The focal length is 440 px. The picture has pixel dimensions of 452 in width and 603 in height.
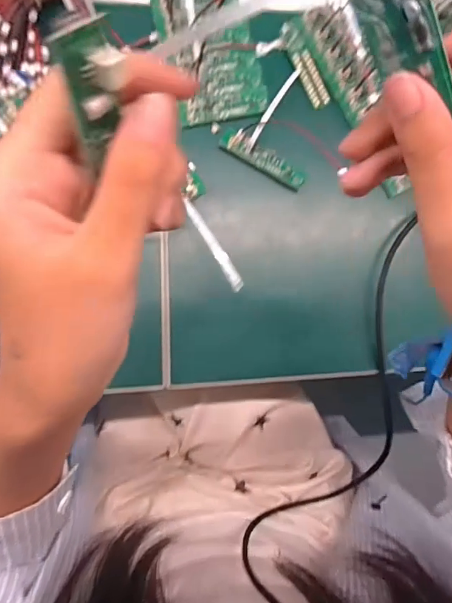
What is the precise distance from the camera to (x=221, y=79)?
382mm

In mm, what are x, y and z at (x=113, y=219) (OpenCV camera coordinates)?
(-34, -26, 135)

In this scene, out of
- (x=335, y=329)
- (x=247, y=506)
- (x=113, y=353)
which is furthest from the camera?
(x=247, y=506)

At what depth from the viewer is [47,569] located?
0.942ft

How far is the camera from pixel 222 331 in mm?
376

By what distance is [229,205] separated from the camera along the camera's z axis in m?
0.380

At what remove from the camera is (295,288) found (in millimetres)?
376

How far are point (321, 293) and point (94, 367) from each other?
0.253 meters

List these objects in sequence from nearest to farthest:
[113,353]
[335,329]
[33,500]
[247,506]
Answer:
[113,353], [33,500], [335,329], [247,506]

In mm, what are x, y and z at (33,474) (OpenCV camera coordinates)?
(-89, 79, 226)

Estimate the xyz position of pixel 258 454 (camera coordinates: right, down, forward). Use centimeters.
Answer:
(3.5, 15.2, 47.0)

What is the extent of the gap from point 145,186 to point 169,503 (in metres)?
0.392

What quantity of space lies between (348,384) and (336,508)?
0.215 meters

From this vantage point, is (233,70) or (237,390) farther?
(237,390)

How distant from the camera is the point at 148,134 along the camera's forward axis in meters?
0.131

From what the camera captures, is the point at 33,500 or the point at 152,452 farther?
the point at 152,452

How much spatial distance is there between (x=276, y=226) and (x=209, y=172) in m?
0.076

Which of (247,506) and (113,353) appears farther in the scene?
(247,506)

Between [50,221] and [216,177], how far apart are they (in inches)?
10.38

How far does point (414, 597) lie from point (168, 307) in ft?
0.811

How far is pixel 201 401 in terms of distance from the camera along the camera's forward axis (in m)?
0.457

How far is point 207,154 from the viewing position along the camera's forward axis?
0.381 meters

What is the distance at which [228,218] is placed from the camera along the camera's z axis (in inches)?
14.93
